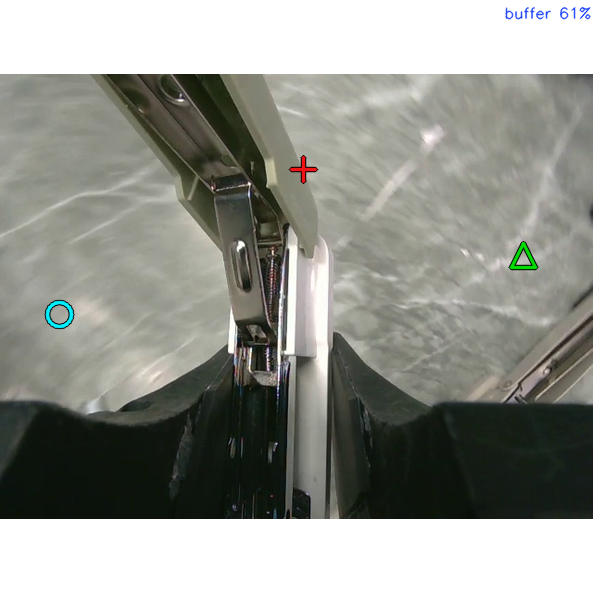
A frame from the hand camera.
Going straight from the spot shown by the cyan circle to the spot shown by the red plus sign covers 194 millimeters.
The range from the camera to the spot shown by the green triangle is 253 millimeters.
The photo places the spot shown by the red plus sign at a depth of 263 millimeters.
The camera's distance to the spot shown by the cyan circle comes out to 241 millimeters.
